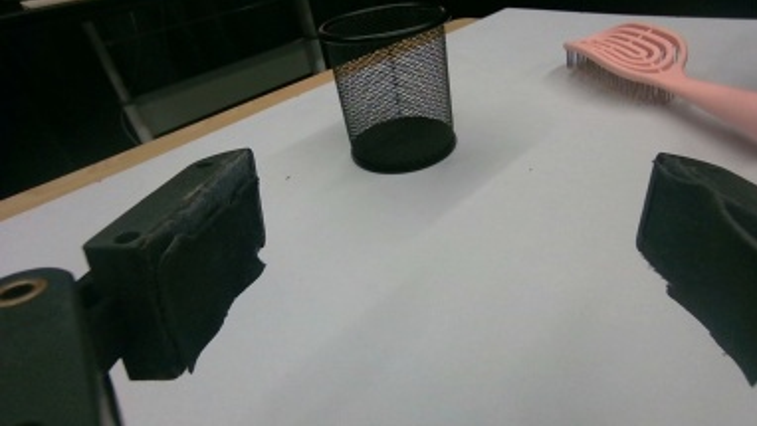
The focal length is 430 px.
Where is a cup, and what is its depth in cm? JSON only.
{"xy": [393, 86], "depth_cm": 27.7}
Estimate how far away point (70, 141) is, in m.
1.375
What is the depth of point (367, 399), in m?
0.171
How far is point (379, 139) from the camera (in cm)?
30.1
